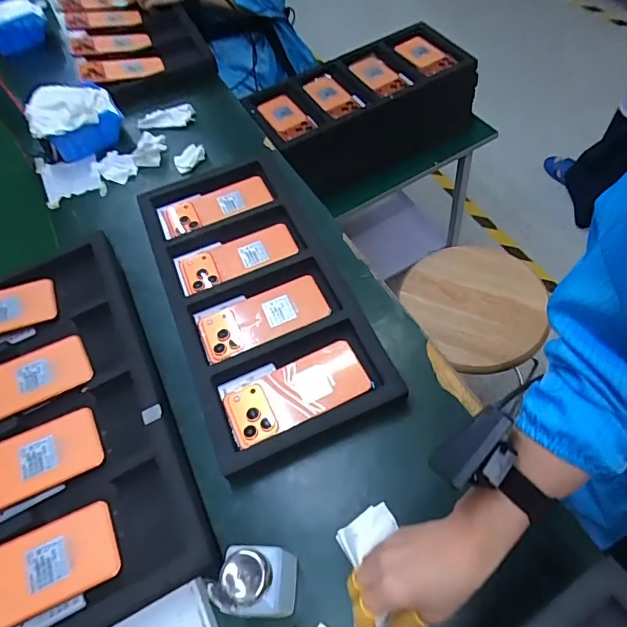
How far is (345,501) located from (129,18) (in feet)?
3.50

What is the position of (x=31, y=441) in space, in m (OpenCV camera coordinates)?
(-0.314, 0.144, 0.537)

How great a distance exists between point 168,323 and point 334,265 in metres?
0.25

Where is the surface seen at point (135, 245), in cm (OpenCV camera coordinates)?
(-28.5, -10.9, 77.6)

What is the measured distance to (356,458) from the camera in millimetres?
547

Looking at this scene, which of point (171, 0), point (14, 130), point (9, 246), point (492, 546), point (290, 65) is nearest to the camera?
point (492, 546)

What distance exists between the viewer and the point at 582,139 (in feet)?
5.49

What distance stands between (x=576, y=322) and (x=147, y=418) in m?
0.44

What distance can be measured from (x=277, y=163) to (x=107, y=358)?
0.45 m

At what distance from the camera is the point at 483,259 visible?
1.08 m

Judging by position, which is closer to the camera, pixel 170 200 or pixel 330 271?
pixel 330 271

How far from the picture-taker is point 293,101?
1.05m

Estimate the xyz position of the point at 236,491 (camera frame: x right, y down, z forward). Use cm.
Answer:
(-8.5, 20.0, 52.1)

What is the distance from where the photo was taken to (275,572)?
0.40 meters

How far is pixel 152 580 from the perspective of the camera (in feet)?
1.49

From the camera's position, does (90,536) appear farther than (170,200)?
No

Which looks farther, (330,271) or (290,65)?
(290,65)

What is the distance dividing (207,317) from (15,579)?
0.35 meters

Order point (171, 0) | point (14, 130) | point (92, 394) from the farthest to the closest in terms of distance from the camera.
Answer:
point (171, 0) → point (14, 130) → point (92, 394)

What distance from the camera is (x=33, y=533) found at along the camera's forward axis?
0.48 metres

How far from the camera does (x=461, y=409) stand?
0.56 m

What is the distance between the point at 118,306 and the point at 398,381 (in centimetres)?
37.3

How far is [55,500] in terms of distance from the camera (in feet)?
1.70
